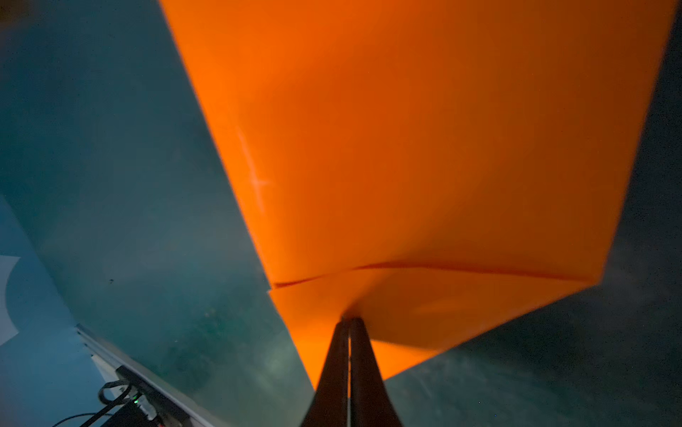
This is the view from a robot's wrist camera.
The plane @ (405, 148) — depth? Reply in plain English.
The depth is 70 millimeters.
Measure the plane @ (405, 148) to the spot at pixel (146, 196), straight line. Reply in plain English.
The distance is about 175 millimeters.
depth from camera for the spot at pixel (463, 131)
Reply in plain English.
That's 63 millimeters.
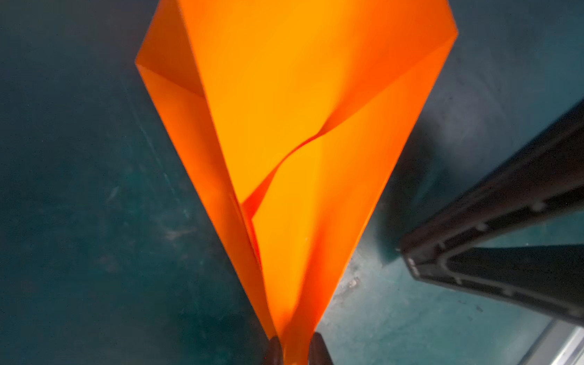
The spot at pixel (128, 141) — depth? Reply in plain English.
The depth is 82 millimeters.
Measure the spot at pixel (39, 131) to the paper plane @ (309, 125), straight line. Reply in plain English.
The distance is about 84 millimeters.
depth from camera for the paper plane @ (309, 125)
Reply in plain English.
That's 76 millimeters.
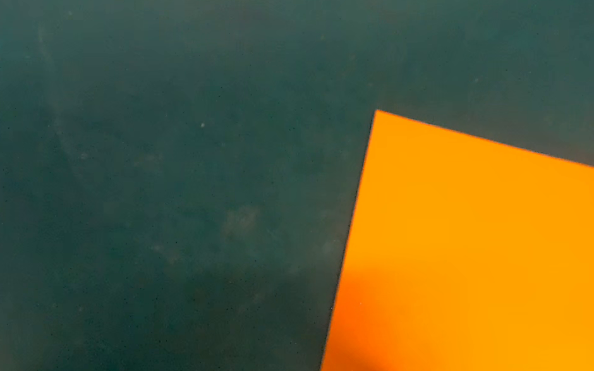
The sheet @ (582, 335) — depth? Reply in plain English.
The depth is 115 millimeters.
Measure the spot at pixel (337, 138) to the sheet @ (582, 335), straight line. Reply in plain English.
The distance is about 69 millimeters.
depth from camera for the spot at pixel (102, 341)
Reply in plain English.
That's 93 millimeters.
